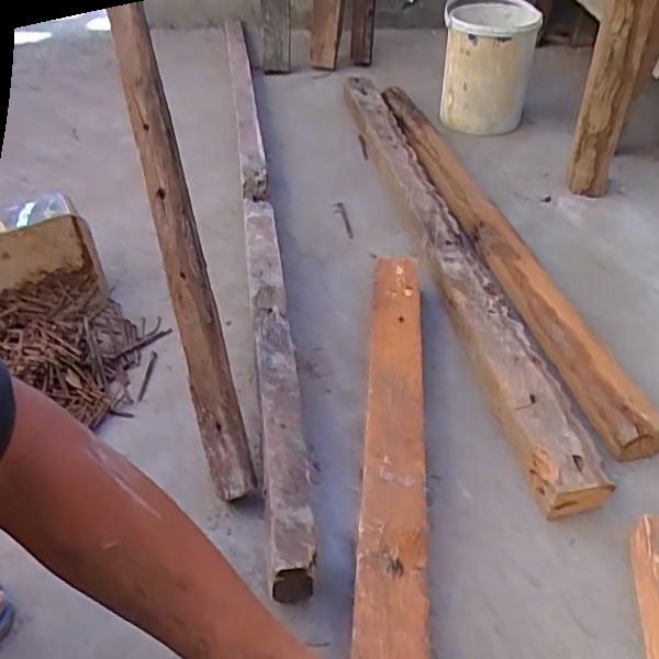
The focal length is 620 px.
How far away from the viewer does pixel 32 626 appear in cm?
52.7

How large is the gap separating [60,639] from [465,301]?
561 millimetres

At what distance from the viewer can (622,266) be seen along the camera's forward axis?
920 millimetres

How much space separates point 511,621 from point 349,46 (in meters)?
1.569

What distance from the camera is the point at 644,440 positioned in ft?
2.044

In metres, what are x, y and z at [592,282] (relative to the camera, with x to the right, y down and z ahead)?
(0.381, -0.068, 0.894)

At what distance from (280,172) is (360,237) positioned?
0.330 metres

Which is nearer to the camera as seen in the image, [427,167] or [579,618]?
[579,618]

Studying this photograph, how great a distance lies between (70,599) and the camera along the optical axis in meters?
0.544

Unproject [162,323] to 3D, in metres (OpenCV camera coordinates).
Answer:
(-0.227, -0.008, 0.838)

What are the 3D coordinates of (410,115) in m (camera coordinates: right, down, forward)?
(0.173, -0.457, 1.320)

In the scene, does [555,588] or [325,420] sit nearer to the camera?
[555,588]

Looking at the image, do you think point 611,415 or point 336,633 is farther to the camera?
point 611,415

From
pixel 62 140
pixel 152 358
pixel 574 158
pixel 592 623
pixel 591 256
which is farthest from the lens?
pixel 62 140

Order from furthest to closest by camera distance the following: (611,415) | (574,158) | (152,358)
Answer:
(574,158) → (152,358) → (611,415)

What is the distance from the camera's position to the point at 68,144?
131.6 cm

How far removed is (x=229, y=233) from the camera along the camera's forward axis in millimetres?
1071

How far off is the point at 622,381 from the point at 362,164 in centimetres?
71.1

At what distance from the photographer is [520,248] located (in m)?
0.875

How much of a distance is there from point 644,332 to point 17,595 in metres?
0.771

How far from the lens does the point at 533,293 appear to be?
80.6cm

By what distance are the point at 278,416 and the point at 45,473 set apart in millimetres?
308

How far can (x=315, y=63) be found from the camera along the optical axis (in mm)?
1634
